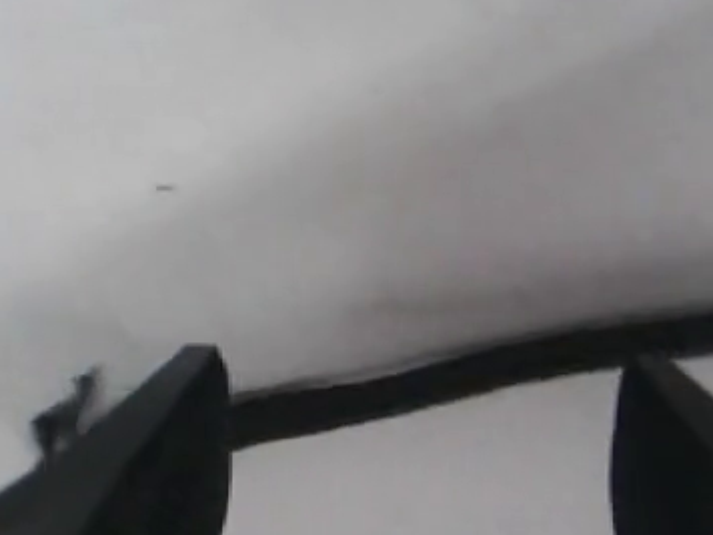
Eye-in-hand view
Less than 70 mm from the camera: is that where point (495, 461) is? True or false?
false

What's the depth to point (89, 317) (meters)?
I'd estimate 0.169 m.

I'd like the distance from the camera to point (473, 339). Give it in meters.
Somewhere near 0.163 m.

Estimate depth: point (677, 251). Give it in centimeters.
Approximately 15.1 cm.

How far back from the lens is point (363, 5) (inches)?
About 5.4 in from the camera.

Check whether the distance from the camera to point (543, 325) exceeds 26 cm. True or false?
false

